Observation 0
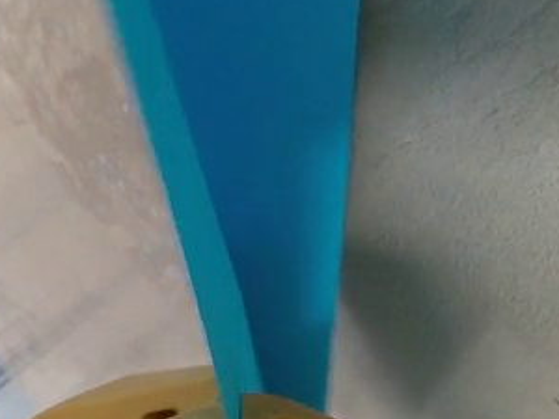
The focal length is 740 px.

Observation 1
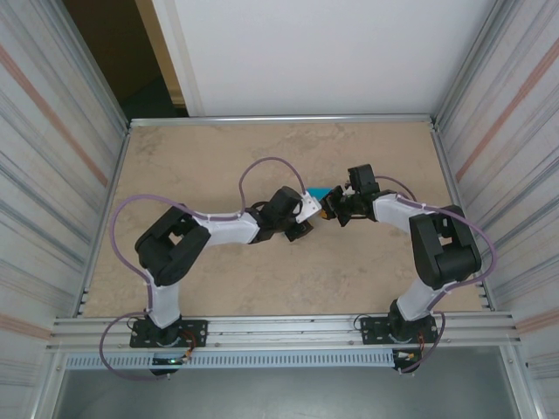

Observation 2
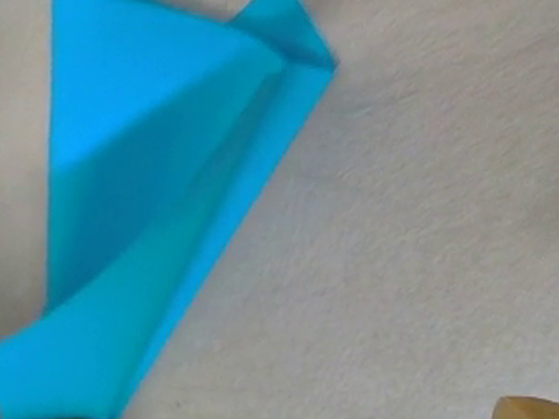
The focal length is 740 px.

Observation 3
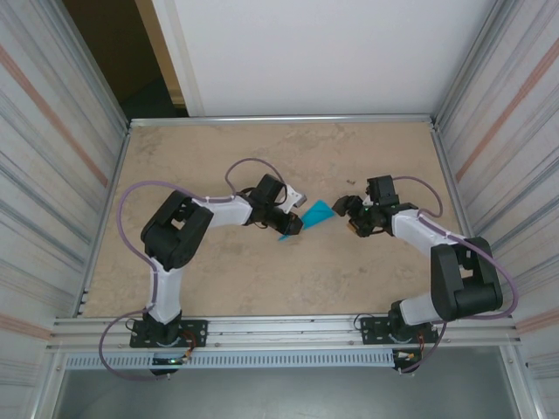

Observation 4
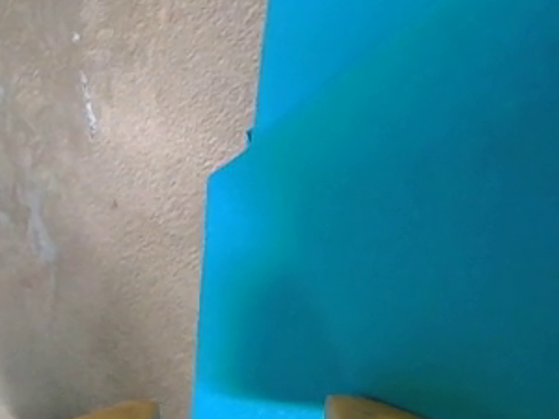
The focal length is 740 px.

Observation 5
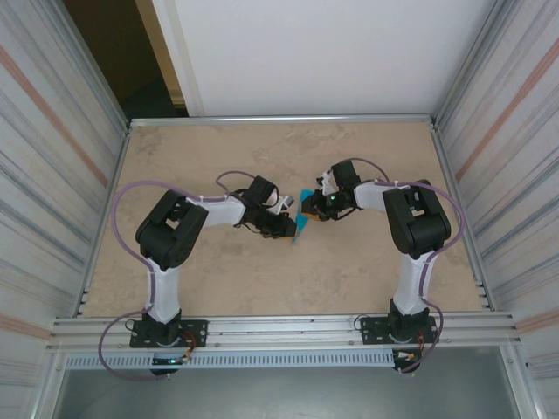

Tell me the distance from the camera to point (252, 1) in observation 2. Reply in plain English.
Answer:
About 5.5 inches from the camera.
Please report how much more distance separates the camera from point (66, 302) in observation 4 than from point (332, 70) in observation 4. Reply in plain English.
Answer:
My estimate is 3.0 inches.
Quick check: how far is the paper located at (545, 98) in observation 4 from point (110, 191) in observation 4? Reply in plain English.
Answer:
Roughly 3.3 inches.
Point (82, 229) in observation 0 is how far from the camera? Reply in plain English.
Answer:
Looks like 11.2 inches.
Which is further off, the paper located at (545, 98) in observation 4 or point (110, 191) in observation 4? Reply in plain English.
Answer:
It would be point (110, 191) in observation 4.
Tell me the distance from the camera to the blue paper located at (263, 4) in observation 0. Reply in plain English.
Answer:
Approximately 4.9 inches.
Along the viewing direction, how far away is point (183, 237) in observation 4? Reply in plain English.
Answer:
I'd say 4.6 inches.
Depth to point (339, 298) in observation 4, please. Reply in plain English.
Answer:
Approximately 3.5 inches.
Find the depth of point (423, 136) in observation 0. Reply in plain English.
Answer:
That's 4.9 inches.
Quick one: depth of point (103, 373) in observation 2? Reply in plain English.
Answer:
7.5 inches from the camera.
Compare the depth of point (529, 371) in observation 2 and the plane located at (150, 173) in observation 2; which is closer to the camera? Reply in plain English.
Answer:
Point (529, 371) in observation 2 is the nearer one.
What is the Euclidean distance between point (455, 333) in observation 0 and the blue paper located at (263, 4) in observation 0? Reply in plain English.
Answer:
Around 3.0 inches.
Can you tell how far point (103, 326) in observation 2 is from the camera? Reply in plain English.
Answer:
Approximately 7.1 inches.
